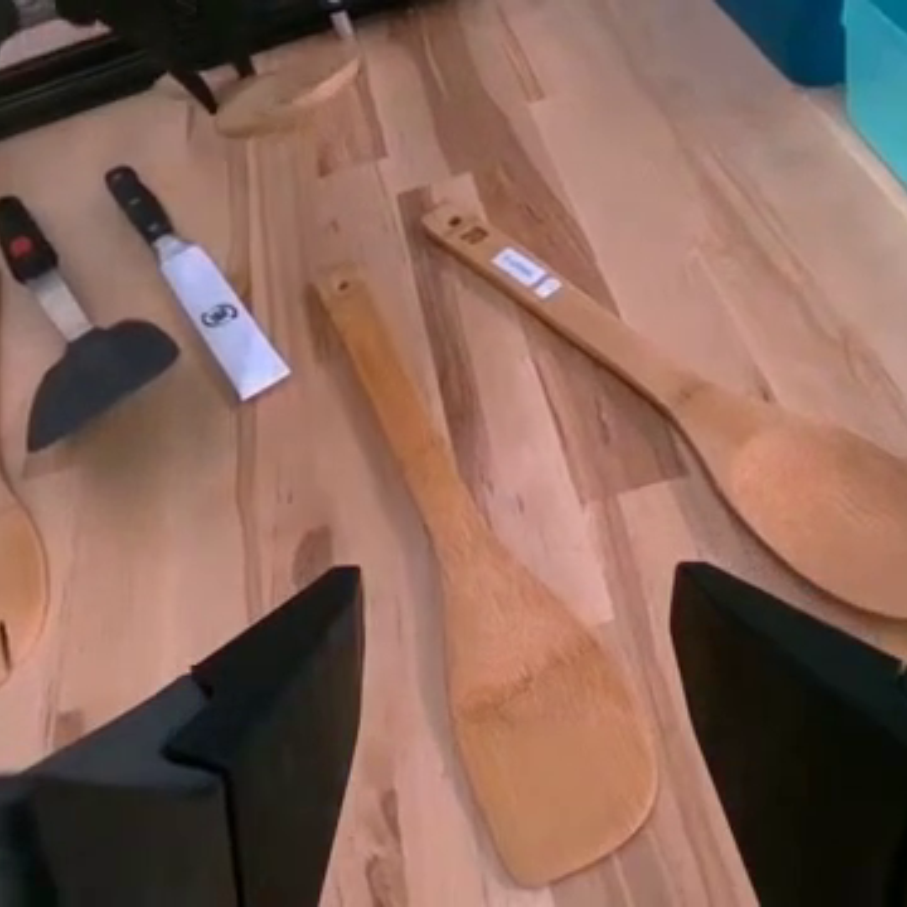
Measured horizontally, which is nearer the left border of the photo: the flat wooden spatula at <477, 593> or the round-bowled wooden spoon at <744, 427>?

the flat wooden spatula

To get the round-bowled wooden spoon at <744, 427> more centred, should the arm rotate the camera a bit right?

yes

